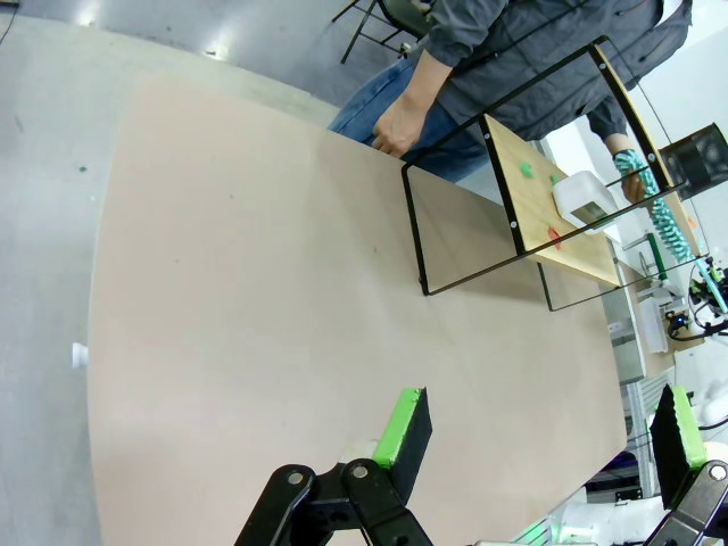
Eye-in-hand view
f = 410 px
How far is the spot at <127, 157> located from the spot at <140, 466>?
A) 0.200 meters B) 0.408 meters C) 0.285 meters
C

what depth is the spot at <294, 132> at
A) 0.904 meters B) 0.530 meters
B

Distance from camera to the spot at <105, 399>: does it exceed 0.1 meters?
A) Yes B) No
A

